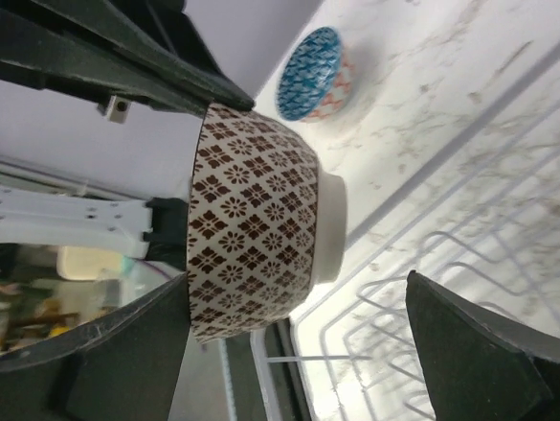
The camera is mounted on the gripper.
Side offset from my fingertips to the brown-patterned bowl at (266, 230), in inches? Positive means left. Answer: +0.5
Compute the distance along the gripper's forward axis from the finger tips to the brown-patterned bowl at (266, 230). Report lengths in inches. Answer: 0.3
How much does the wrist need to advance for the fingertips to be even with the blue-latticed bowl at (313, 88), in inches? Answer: 15.1
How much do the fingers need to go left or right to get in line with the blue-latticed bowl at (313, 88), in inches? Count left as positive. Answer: -0.6
